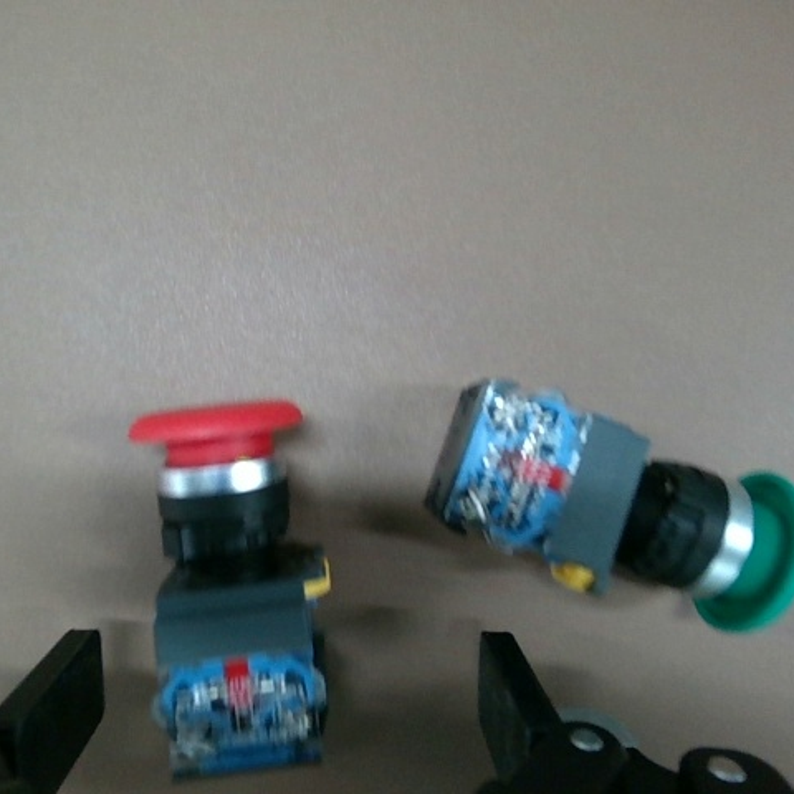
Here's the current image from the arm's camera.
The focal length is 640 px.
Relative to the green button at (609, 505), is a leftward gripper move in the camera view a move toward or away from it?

away from

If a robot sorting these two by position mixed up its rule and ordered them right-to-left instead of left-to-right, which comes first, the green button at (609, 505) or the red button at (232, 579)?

the green button

